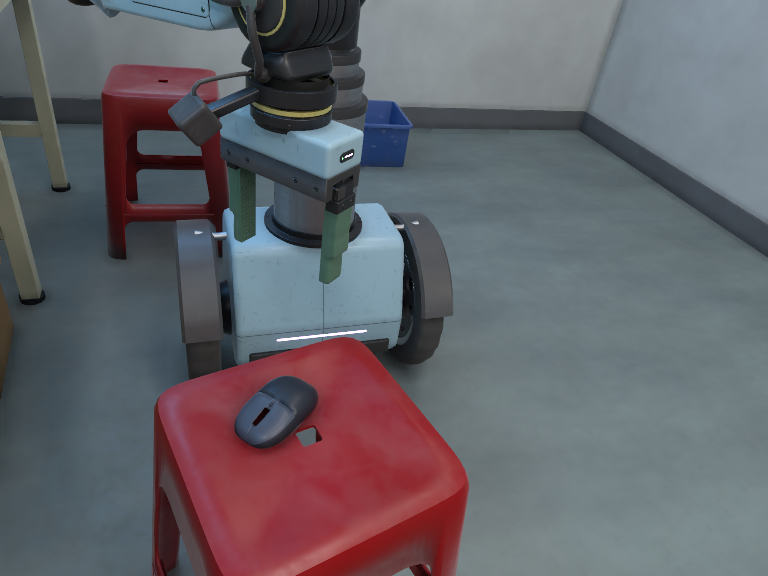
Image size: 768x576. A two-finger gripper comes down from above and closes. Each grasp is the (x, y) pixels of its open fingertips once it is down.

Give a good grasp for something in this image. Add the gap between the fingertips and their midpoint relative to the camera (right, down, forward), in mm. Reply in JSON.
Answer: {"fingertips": [[247, 398], [306, 431]], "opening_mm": 83, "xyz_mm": [-120, 141, 641]}

